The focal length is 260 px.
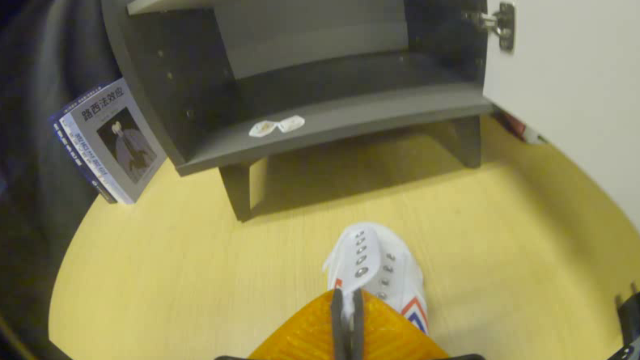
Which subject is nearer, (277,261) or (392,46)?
(277,261)

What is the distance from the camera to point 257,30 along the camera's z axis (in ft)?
1.284

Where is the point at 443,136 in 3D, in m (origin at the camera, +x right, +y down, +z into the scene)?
(0.202, -0.086, 0.400)

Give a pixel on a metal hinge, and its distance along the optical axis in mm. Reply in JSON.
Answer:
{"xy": [501, 24], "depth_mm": 167}

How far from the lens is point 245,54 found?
423mm

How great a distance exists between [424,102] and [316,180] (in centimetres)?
19.1

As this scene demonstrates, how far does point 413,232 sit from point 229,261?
22.2 centimetres

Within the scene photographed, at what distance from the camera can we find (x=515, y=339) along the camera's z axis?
0.150m

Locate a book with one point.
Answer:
(110,140)

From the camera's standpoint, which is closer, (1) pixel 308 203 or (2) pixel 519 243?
(2) pixel 519 243

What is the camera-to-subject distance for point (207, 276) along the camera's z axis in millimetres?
283

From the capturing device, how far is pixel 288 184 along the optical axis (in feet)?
1.238

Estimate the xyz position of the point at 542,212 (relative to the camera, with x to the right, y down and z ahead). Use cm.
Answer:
(28.0, 4.4, 24.7)

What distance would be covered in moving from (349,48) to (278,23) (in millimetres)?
145

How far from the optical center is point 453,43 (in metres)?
0.292

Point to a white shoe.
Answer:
(385,270)

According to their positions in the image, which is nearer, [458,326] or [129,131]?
[458,326]

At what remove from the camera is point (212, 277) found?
28.1 cm

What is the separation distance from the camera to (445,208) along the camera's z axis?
0.960 ft

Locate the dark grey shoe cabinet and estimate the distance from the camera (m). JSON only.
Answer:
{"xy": [312, 124], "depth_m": 0.253}

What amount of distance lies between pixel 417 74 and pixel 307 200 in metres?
0.251
